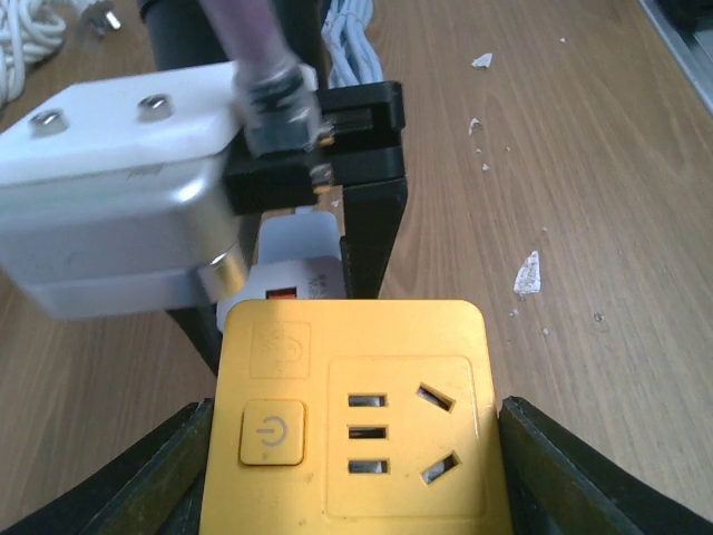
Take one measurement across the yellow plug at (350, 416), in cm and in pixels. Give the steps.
Real span ≈ 5.8 cm
Endpoints: (213, 416), (496, 416)
Span in the image = 496 − 213 = 283 px
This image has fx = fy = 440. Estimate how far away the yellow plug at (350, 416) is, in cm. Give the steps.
Distance = focal length × real span ÷ span in the image = 440 × 5.8 ÷ 283 = 9.0 cm
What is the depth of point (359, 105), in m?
0.120
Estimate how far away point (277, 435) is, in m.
0.085
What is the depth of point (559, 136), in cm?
27.7
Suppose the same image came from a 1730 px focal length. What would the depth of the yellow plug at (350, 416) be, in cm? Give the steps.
Distance = focal length × real span ÷ span in the image = 1730 × 5.8 ÷ 283 = 35.5 cm
